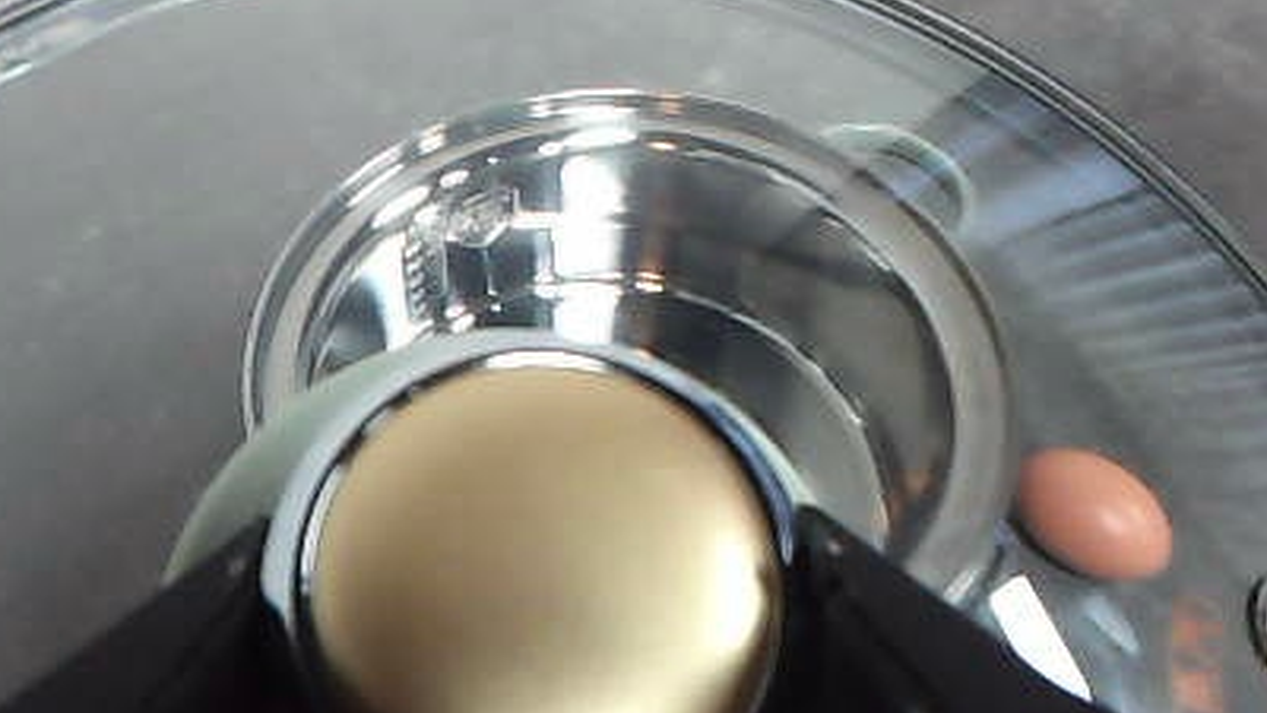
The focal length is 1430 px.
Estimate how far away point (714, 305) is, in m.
0.548
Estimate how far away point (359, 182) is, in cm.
49.3
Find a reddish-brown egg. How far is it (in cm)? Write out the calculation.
Pixel: (1094, 518)
Opposite edges: (1070, 564), (1118, 468)
Size in pixels = sqrt((1118 - 1070)^2 + (564 - 468)^2) = 107 px
Real size ≈ 4.0 cm
Distance = focal length * real size / size in pixels = 1430 * 4.0 / 107 = 53.5 cm
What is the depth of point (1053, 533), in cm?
53.7
